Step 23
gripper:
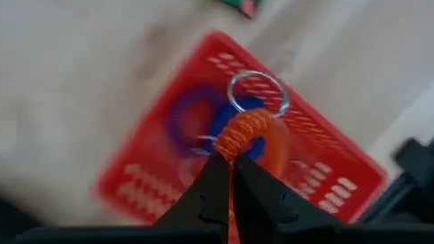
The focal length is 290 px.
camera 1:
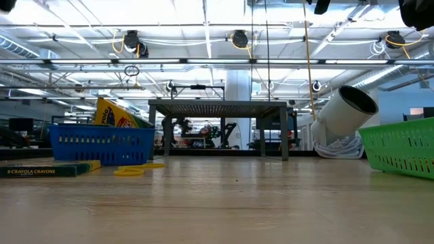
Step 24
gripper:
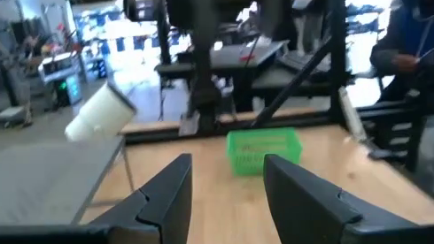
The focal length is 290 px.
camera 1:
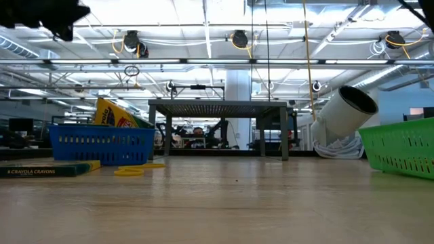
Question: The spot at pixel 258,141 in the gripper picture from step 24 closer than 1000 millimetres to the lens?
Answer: yes

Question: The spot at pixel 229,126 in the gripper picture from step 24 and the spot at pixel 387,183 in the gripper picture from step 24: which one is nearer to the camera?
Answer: the spot at pixel 387,183 in the gripper picture from step 24

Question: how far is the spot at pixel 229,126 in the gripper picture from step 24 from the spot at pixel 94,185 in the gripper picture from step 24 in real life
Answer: around 522 millimetres

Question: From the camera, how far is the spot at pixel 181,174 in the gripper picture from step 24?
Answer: around 85 millimetres

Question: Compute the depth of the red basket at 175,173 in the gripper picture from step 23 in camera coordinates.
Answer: around 210 millimetres

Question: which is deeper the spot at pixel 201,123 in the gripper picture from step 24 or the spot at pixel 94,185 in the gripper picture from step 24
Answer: the spot at pixel 201,123 in the gripper picture from step 24

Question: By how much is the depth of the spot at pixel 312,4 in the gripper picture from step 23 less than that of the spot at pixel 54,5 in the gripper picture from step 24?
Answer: 4198 millimetres

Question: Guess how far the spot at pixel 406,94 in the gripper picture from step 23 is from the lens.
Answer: around 258 millimetres

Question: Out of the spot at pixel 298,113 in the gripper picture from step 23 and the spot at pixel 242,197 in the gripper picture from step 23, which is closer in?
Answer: the spot at pixel 242,197 in the gripper picture from step 23

